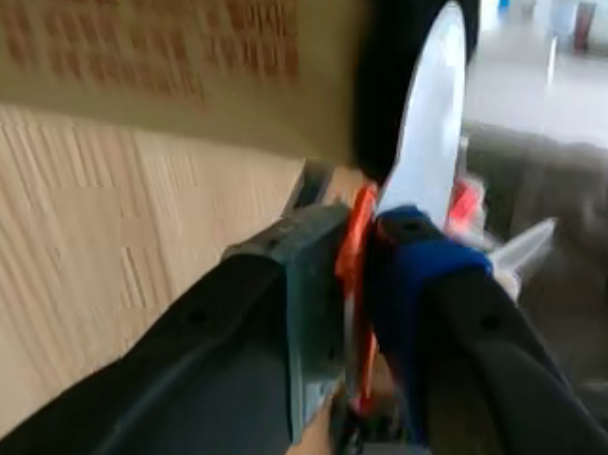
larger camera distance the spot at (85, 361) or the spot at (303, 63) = spot at (85, 361)
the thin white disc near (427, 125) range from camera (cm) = 15
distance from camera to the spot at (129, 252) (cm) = 28
